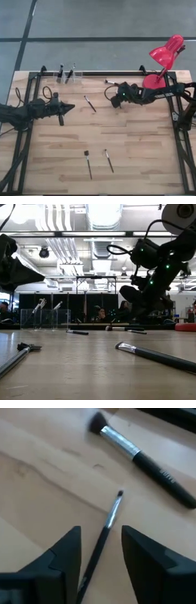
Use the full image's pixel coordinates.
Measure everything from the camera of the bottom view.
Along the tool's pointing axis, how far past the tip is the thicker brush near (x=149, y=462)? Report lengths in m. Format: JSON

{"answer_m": 0.072}

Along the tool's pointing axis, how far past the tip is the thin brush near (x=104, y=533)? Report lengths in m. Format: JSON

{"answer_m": 0.034}

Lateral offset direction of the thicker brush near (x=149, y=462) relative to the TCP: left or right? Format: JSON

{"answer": "right"}

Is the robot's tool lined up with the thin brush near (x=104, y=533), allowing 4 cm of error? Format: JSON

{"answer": true}

